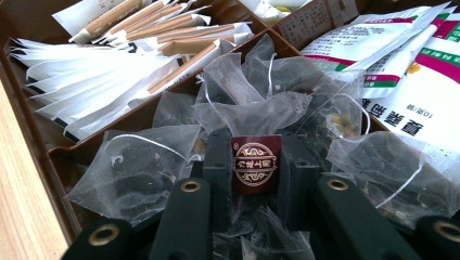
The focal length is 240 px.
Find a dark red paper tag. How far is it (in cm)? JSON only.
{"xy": [256, 148], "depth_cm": 8.0}
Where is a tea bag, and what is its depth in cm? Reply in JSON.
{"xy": [122, 189], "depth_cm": 10.0}
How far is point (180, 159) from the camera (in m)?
0.110
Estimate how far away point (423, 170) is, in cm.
9.1
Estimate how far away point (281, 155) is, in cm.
7.8
